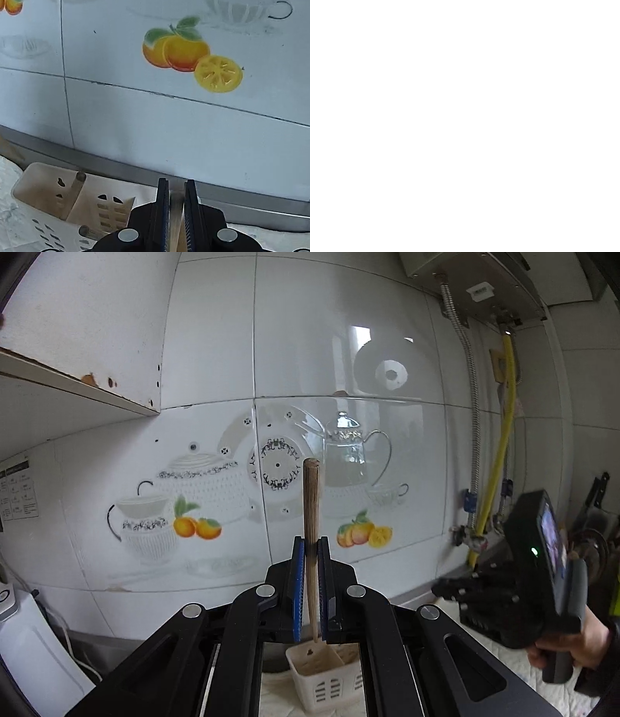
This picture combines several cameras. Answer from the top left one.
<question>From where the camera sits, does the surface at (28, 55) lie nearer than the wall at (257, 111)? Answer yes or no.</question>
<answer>No.</answer>
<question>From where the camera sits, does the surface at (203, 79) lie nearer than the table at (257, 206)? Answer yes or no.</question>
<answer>Yes.</answer>
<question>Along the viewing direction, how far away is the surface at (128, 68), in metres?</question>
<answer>0.258 m.</answer>
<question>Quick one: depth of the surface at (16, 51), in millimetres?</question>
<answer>291 mm.</answer>
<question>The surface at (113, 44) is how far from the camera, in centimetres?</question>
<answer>24.8 cm.</answer>
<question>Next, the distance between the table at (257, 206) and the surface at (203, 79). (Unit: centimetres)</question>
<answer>17.1 cm.</answer>
